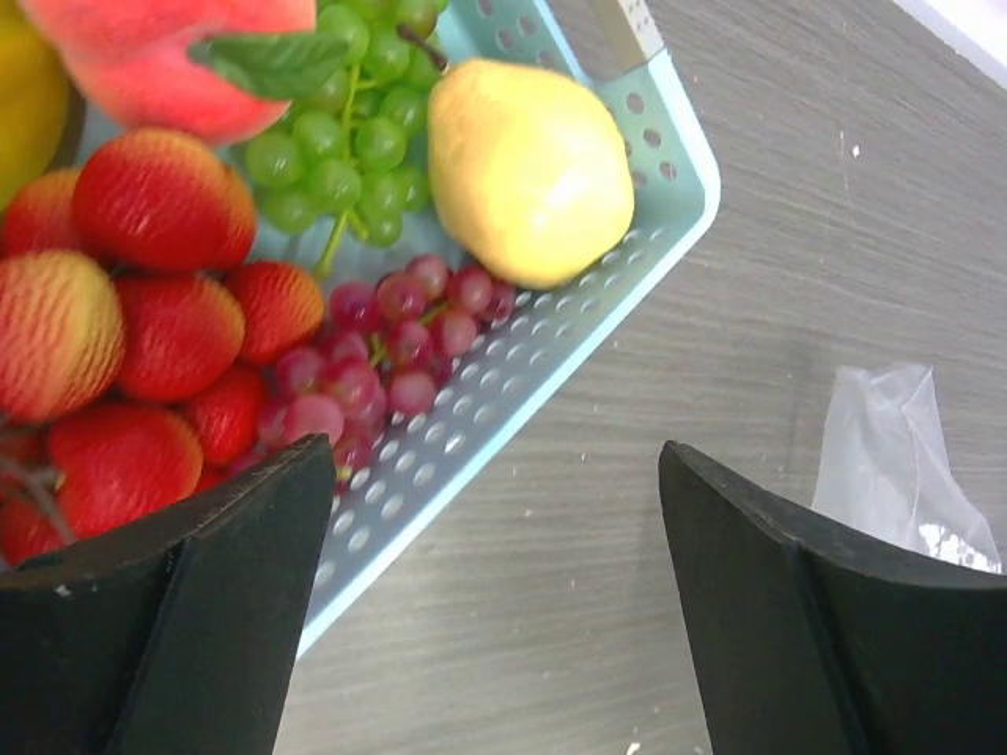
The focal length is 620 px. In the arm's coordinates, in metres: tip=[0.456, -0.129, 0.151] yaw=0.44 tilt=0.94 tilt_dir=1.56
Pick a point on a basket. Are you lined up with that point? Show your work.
Basket: at (523, 360)
Going straight down, the gripper lands at: (387, 415)
Gap right in the picture ≈ 0.049 m
Gap up in the picture ≈ 0.019 m
Picture right, in the arm's axes = (cos(yaw), sin(yaw)) = (cos(0.44), sin(0.44)) = (0.905, 0.426)
Picture up, in the arm's axes = (-sin(yaw), cos(yaw)) = (-0.426, 0.905)
Move = gap right · picture right + gap up · picture up = 0.049 · (0.905, 0.426) + 0.019 · (-0.426, 0.905) = (0.036, 0.038) m
Goal = tip + move = (0.456, -0.129) + (0.036, 0.038) = (0.492, -0.091) m
Length of the move = √(0.036² + 0.038²) = 0.052 m
Lined up (within 0.02 m)? 0.052 ≥ 0.02, so no
